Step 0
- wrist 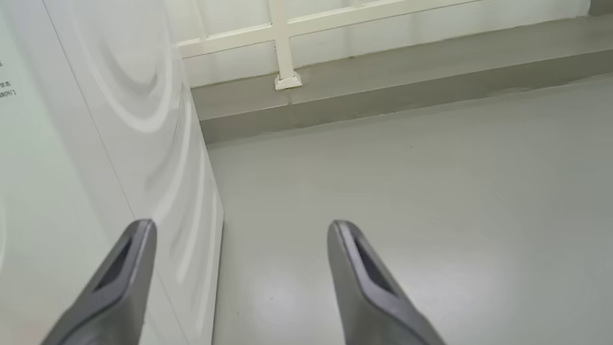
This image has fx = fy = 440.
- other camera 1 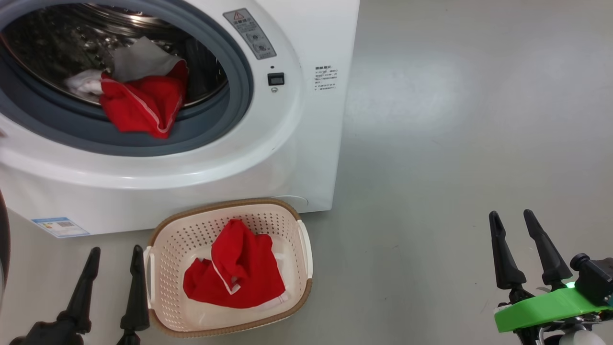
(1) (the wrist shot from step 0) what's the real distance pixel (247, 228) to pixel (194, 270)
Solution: Around 289 mm.
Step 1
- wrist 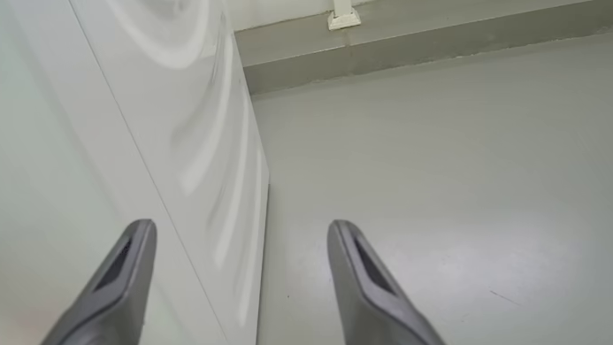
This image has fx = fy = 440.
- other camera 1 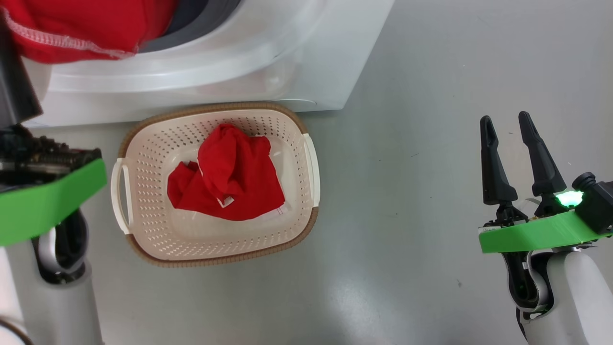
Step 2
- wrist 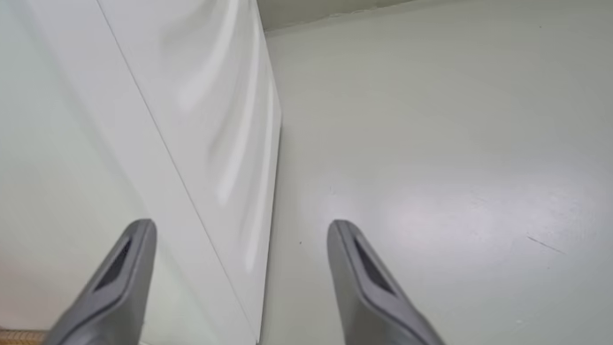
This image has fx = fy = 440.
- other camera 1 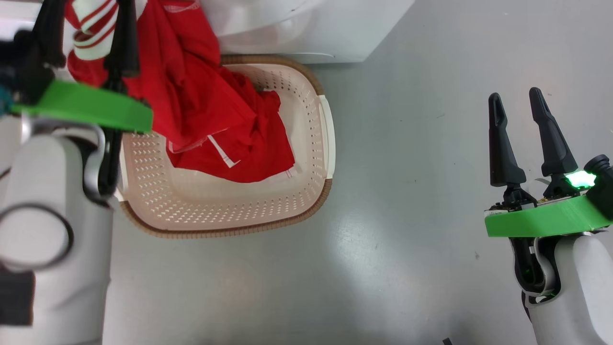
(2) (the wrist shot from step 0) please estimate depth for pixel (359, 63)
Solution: Somewhere near 1394 mm.
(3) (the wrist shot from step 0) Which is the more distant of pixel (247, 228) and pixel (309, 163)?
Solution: It's pixel (309, 163).
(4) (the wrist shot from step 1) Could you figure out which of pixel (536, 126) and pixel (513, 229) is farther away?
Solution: Pixel (536, 126) is the more distant one.
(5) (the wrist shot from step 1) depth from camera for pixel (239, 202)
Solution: It's roughly 533 mm from the lens.
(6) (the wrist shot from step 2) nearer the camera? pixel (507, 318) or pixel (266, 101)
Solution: Pixel (507, 318), I think.
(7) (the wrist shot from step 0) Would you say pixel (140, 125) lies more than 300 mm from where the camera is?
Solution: yes
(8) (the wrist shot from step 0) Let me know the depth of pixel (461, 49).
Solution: Approximately 1350 mm.
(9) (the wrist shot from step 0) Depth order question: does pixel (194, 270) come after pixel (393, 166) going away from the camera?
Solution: no
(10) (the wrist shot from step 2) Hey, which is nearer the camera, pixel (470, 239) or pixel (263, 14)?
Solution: Pixel (470, 239) is in front.
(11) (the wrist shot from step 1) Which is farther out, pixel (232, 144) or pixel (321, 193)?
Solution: It's pixel (321, 193).
